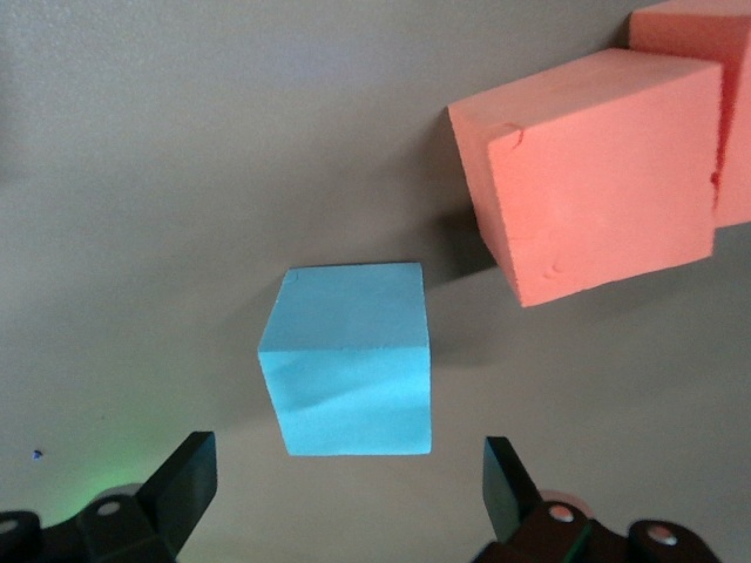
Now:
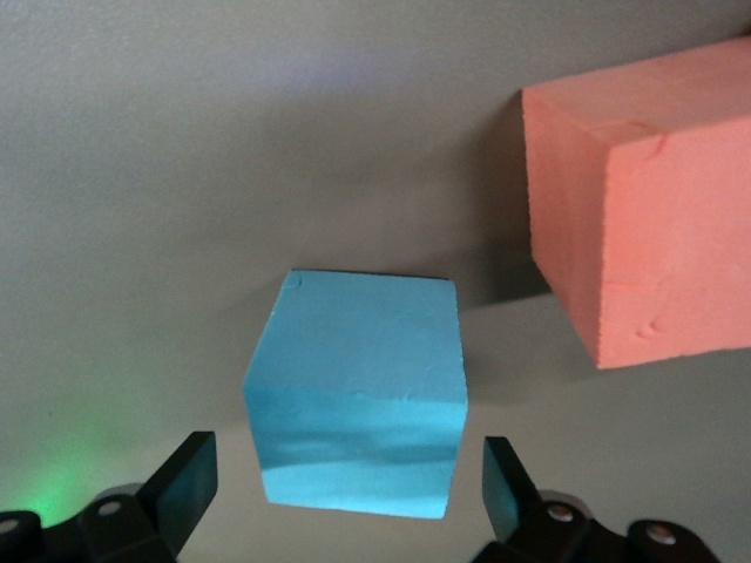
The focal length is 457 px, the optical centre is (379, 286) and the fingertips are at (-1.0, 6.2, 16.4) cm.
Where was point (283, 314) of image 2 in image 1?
[285, 301]
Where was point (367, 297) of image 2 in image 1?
[351, 282]
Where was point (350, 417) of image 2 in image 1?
[341, 367]
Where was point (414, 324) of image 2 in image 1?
[388, 296]
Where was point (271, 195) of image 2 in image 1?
[267, 210]
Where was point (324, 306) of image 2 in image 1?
[317, 292]
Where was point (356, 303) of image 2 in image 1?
[342, 287]
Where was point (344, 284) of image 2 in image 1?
[332, 274]
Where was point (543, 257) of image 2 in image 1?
[484, 233]
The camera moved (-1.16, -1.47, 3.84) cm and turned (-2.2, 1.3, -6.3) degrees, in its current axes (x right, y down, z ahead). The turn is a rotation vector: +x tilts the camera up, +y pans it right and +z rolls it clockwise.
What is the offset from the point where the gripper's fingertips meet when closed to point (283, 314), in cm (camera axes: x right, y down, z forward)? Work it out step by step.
Same point in image 1: (285, 301)
Lens distortion: small
Corrected for the turn = (285, 301) rotated by (2.2, -1.3, 6.3) degrees = (274, 272)
Disparity in y = 272 - 314 = -42 px
Pixels from centre = 272 - 286 = -14 px
Depth = (focal length * move down - pixels from centre * move ahead) / disparity = (457 * (-1.47) - (-14) * 3.84) / (-42) = (-671.79 - (-53.76)) / (-42) = -618.03 / (-42) = 14.7 cm
Right of the camera = (x - centre x) * depth / focal length = (283 - 379) * 14.7 / 457 = -3.1 cm
Down from the camera = (y - centre y) * depth / focal length = (314 - 286) * 14.7 / 457 = 0.9 cm
Offset = (right, down, depth) - fingertips = (-3.1, 0.9, 14.7) - (-1.0, 6.2, 16.4) = (-2.1, -5.3, -1.7) cm
Between the fingers? no
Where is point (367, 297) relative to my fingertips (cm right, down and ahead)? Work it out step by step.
Same point in image 1: (351, 282)
Lens distortion: small
Corrected for the turn = (351, 282) rotated by (2.2, -1.3, 6.3) degrees = (342, 261)
Disparity in y = 261 - 297 = -36 px
Pixels from centre = 261 - 286 = -25 px
Depth = (focal length * move down - pixels from centre * move ahead) / disparity = (457 * (-1.47) - (-25) * 3.84) / (-36) = (-671.79 - (-96)) / (-36) = -575.79 / (-36) = 16.0 cm
Right of the camera = (x - centre x) * depth / focal length = (367 - 379) * 16.0 / 457 = -0.4 cm
Down from the camera = (y - centre y) * depth / focal length = (297 - 286) * 16.0 / 457 = 0.4 cm
Offset = (right, down, depth) - fingertips = (-0.4, 0.4, 16.0) - (-1.0, 6.2, 16.4) = (0.6, -5.8, -0.4) cm
Between the fingers? no
